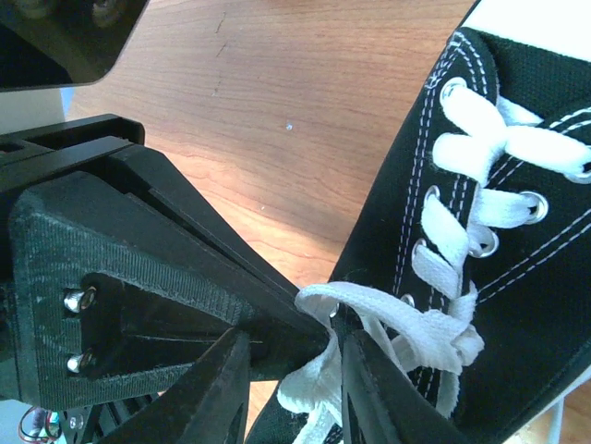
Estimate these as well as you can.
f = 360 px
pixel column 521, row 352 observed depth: 3.9 in.
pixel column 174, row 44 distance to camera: 13.0 in.
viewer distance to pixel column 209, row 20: 11.6 in.
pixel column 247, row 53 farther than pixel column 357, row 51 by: 2.6 in.
